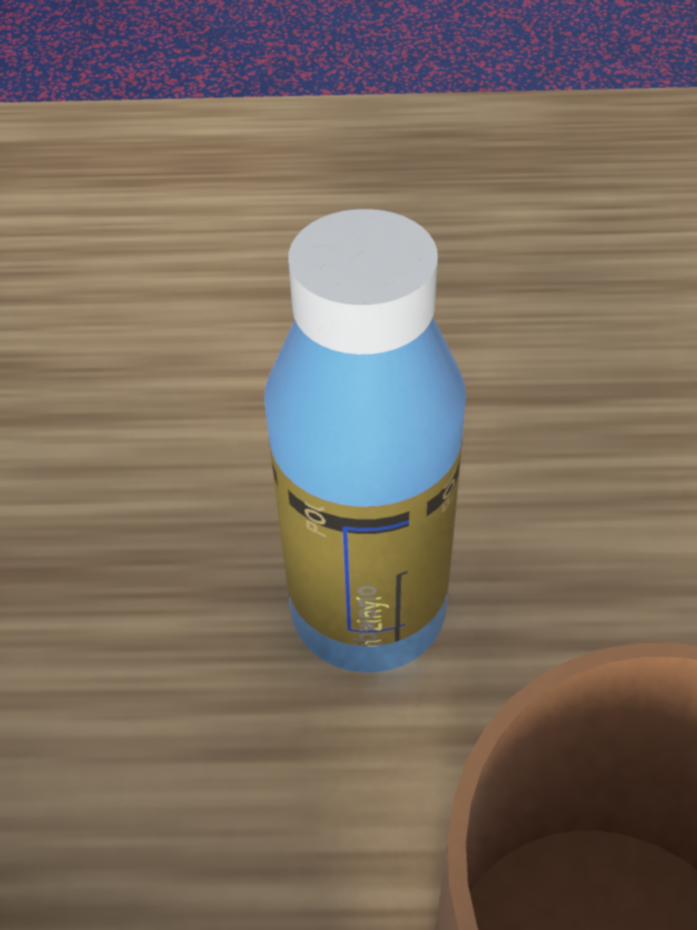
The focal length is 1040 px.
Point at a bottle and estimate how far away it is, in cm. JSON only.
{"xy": [366, 441], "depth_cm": 22.3}
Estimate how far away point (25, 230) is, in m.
0.428
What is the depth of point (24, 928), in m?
0.254
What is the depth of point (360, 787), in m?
0.274
